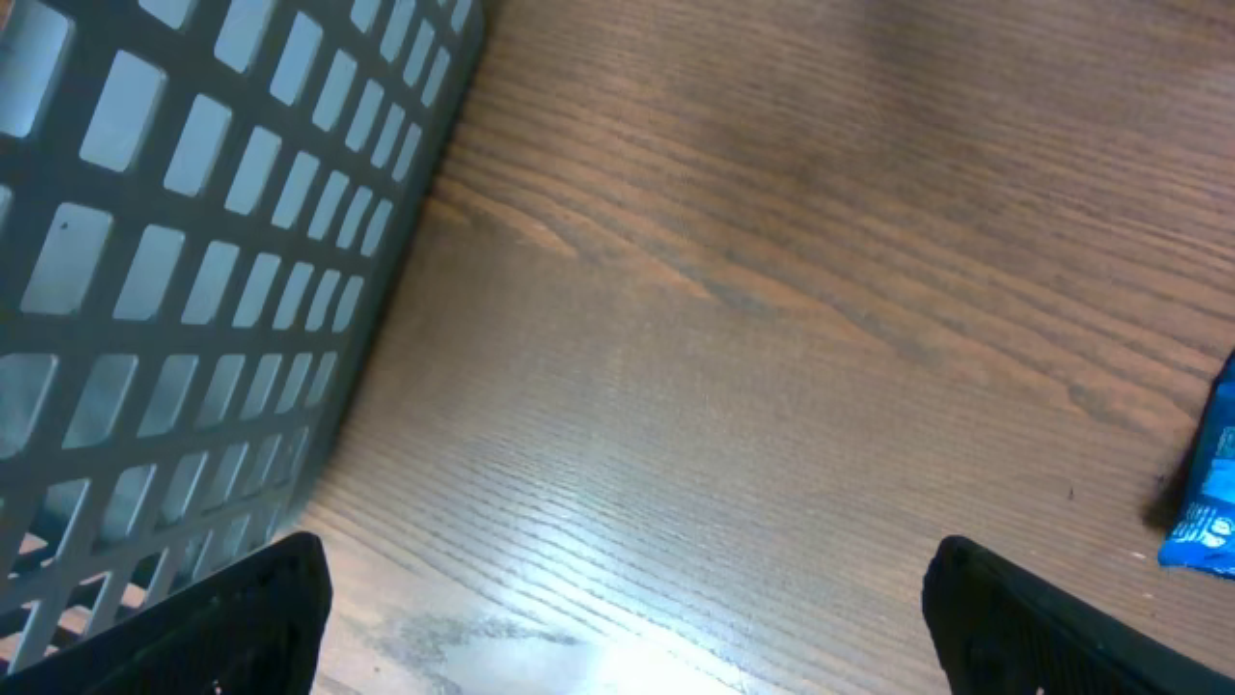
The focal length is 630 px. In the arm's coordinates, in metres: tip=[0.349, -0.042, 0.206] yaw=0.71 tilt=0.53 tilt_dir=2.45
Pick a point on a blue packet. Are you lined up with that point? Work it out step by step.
Blue packet: at (1199, 547)
Where the gripper would land: (664, 445)
Error right in the image ≈ 0.230 m
Error up in the image ≈ -0.039 m
Image right, in the arm's axes = (cos(yaw), sin(yaw)) = (cos(0.71), sin(0.71)) = (0.758, 0.652)
Image up, in the arm's axes = (-sin(yaw), cos(yaw)) = (-0.652, 0.758)
Move = error right × image right + error up × image up = 0.230 × (0.758, 0.652) + (-0.039) × (-0.652, 0.758) = (0.200, 0.120) m
New position = tip + move = (0.349, -0.042) + (0.200, 0.120) = (0.549, 0.078) m
Length of the move = √(0.200² + 0.120²) = 0.233 m
Lined up (within 0.02 m)? 0.233 ≥ 0.02, so no
